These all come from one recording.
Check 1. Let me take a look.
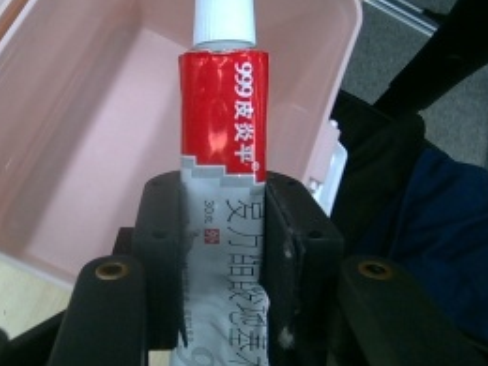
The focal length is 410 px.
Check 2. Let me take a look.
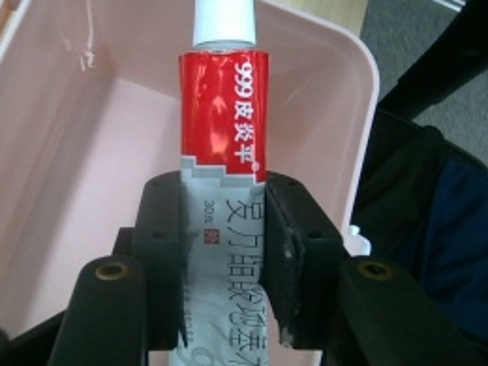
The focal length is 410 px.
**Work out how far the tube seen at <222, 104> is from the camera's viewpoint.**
9.6 cm or so.

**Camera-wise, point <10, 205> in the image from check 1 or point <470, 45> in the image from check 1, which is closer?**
Looks like point <10, 205> in the image from check 1.

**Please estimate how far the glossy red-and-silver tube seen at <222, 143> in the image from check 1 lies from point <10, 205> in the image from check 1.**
That's roughly 22.5 cm.

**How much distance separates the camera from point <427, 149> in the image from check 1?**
It's about 47.0 cm away.

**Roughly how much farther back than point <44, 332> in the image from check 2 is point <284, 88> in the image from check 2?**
By about 18.6 cm.

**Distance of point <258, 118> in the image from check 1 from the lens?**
The depth is 9.7 cm.

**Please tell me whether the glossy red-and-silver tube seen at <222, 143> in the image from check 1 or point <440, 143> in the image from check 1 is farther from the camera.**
That would be point <440, 143> in the image from check 1.

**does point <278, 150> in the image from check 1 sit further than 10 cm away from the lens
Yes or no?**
yes

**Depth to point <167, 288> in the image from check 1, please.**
Estimated at 7.5 cm.

